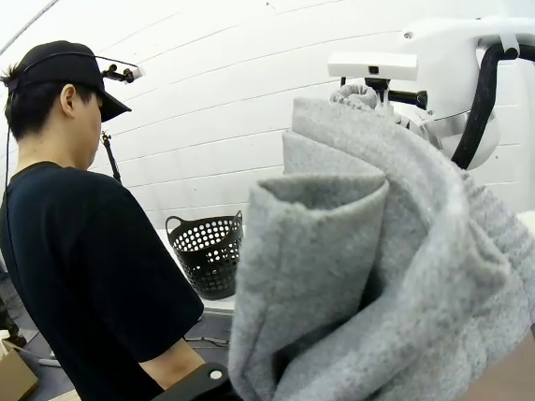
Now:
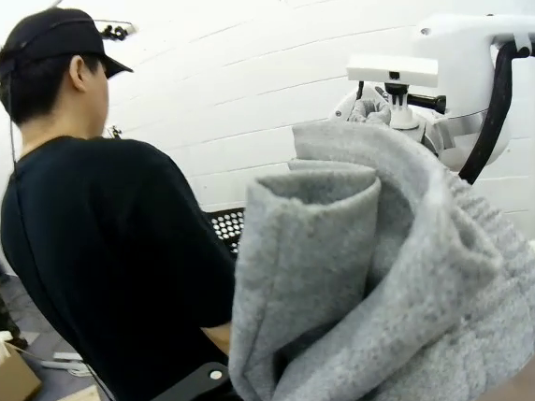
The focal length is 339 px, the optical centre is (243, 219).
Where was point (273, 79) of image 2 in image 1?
[260, 84]
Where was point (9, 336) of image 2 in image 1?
[7, 335]
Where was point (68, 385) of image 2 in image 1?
[64, 383]
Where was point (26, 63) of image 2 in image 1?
moved
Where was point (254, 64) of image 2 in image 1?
[241, 70]
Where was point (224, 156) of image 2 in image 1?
[213, 160]
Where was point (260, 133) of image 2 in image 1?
[247, 137]
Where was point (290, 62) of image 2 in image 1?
[276, 67]
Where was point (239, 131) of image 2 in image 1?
[227, 135]
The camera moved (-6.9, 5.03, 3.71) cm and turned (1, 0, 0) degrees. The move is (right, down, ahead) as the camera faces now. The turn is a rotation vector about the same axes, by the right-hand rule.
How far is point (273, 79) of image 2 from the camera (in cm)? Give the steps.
Match in image 1: (260, 84)
Lens distortion: too large to triangulate
Depth ~ 164.4 cm
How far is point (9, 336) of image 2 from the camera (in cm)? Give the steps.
Match in image 1: (7, 335)
Lens distortion: too large to triangulate
Depth ~ 200.4 cm
